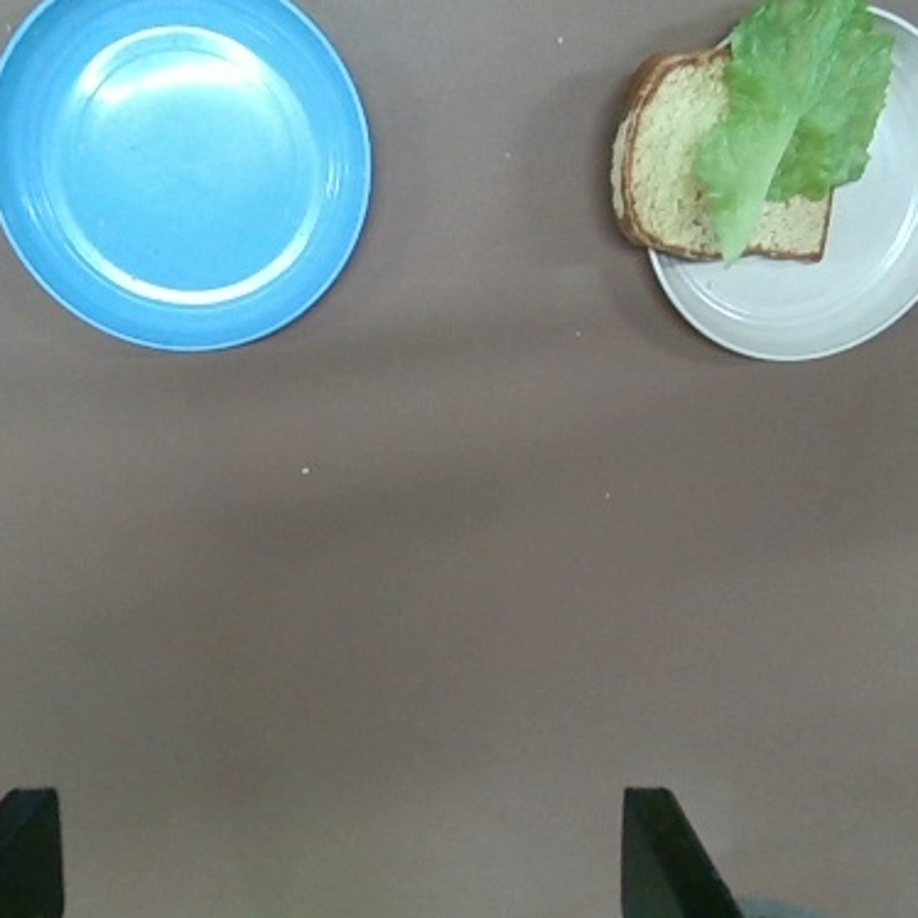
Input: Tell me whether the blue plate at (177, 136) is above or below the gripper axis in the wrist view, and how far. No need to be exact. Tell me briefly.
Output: Estimate: 198 millimeters up.
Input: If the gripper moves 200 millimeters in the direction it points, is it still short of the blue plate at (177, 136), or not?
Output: Yes.
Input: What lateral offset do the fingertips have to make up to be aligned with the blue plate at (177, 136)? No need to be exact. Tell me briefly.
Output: Just about 113 millimeters to the left.
